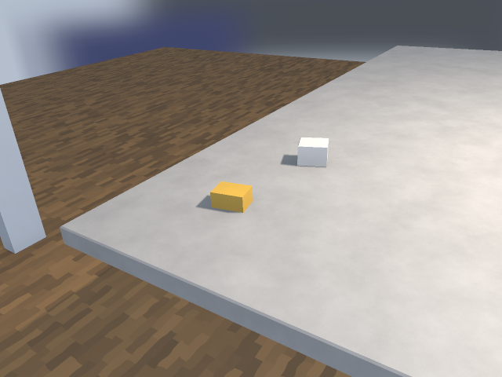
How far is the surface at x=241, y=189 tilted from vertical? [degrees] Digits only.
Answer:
90
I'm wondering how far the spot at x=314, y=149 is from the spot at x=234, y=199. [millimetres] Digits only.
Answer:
184
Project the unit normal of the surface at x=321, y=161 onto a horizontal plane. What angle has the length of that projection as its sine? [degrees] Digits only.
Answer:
90
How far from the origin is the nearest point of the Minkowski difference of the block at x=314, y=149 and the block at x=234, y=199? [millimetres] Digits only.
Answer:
134
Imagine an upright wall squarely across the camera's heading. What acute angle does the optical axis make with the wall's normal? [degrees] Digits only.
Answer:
27
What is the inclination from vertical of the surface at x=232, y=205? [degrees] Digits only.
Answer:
0
